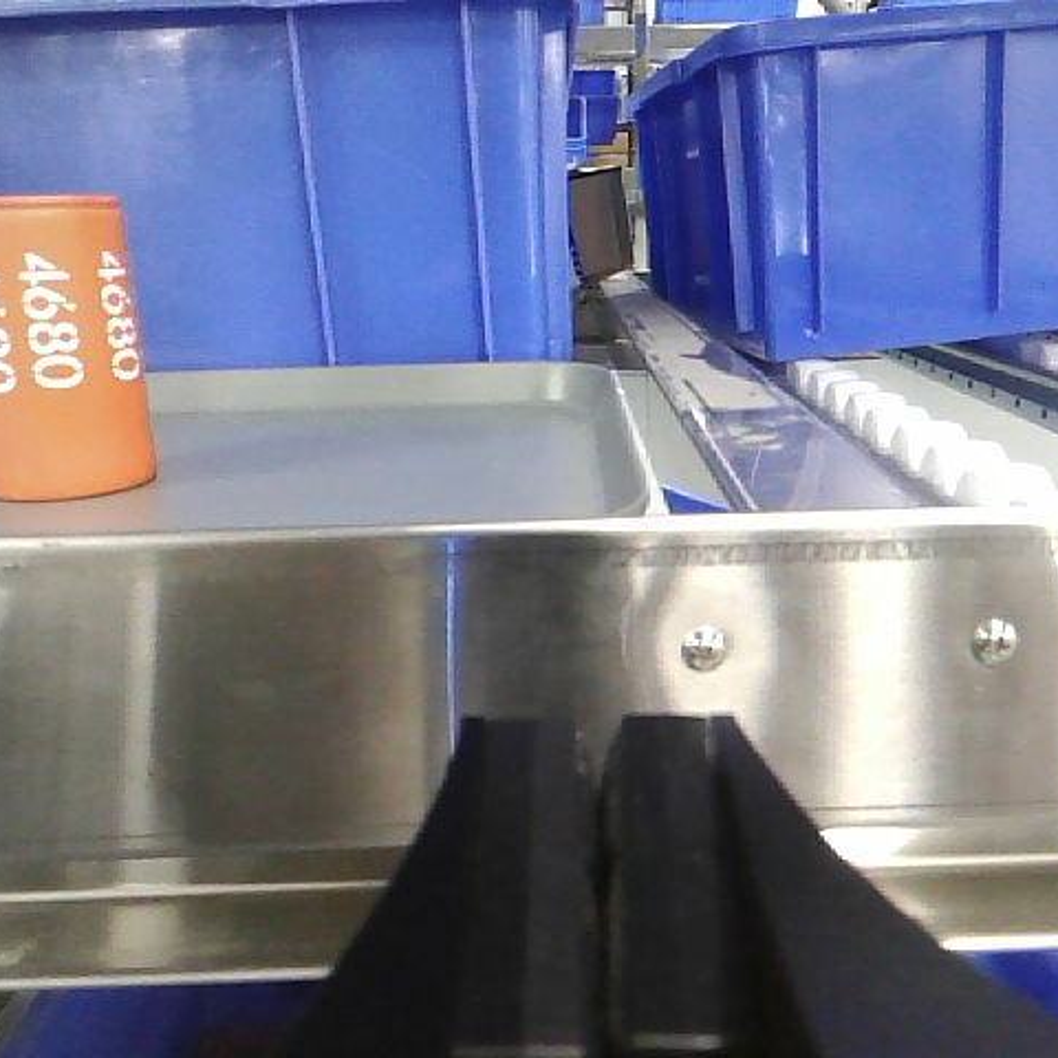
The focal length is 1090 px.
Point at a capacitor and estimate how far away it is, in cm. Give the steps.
Pixel: (60, 342)
Opposite edges: (27, 198), (71, 499)
Size in pixels = √((71 - 27)² + (499 - 198)²) = 304 px
Actual size ≈ 8.2 cm
Distance from the camera = focal length · actual size / size in pixels = 1090 · 8.2 / 304 = 29.4 cm
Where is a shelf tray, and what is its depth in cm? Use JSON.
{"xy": [386, 439], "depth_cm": 38.6}
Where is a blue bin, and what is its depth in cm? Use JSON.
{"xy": [984, 157], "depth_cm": 59.8}
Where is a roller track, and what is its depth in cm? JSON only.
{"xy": [940, 430], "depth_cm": 41.2}
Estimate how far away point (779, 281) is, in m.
0.603
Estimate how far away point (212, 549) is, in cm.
20.2
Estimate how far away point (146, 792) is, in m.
0.213
